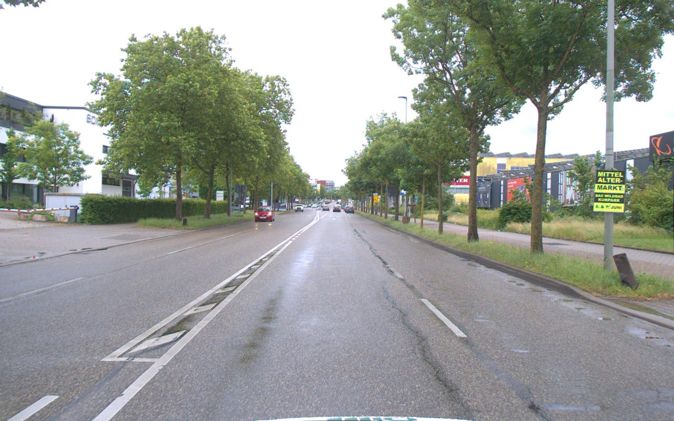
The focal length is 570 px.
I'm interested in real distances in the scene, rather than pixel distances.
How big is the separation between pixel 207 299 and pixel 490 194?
240 ft

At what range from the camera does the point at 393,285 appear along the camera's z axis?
11323 millimetres

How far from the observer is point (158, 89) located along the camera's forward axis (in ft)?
115

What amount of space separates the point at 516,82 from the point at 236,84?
84.1 feet

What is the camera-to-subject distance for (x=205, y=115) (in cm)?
3599

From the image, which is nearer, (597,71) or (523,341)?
(523,341)

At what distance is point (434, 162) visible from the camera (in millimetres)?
30833

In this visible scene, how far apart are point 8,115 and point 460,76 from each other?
48.2 meters

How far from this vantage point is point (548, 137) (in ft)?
52.8

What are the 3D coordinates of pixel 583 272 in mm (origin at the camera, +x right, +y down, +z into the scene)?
(5132, 1330, 12068)

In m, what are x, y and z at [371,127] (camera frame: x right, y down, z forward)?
(3.14, -8.20, 60.96)

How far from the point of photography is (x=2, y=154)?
55.0 meters

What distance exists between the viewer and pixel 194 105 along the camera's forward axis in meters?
34.9

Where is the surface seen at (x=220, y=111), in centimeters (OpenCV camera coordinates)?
(-869, -654, 4053)

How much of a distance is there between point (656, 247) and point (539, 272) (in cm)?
927

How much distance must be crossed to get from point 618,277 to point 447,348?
654cm

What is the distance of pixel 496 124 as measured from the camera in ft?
76.6

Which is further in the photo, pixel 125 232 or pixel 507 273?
pixel 125 232

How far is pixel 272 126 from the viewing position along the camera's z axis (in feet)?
151

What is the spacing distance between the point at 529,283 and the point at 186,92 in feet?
88.7

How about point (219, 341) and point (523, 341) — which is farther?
point (523, 341)

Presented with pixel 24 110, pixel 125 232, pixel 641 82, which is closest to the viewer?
pixel 641 82

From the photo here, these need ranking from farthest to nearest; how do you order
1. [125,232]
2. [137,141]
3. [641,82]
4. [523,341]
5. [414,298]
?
1. [137,141]
2. [125,232]
3. [641,82]
4. [414,298]
5. [523,341]
